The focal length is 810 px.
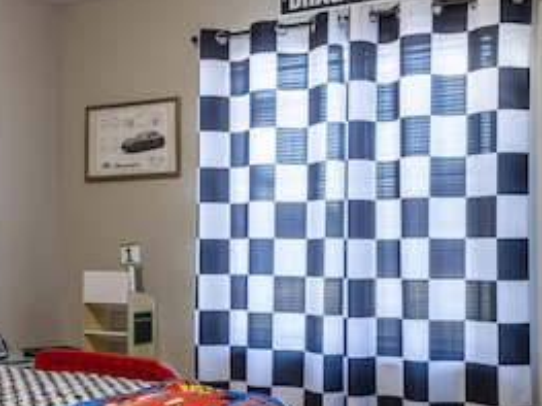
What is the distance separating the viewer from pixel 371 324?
3784 millimetres

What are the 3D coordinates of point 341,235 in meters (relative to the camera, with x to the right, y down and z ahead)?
(0.32, 0.16, 3.87)

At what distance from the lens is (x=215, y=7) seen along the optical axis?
4318mm

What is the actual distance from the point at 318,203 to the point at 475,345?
96 centimetres

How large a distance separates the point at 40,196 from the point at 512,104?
253 centimetres

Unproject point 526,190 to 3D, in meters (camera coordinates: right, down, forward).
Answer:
(1.07, -0.04, 3.59)

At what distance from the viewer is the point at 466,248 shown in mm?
3639

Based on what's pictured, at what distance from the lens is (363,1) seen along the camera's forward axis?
13.0ft

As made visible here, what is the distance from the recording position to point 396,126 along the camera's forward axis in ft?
12.6

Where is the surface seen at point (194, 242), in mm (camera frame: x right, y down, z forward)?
(-410, 211, 4306)

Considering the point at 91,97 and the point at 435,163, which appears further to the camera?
the point at 91,97

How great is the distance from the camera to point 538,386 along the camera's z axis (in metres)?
3.58

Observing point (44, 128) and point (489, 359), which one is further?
point (44, 128)

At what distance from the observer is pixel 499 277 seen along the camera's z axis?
3.57 metres

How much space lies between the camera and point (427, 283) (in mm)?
3711

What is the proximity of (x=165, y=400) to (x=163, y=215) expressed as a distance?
2.17 m

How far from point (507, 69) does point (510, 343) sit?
45.7 inches

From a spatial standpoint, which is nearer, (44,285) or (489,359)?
(489,359)

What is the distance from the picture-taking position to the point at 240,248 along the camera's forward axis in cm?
410

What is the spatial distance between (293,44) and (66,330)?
2072mm

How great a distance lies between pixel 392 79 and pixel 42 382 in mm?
2102
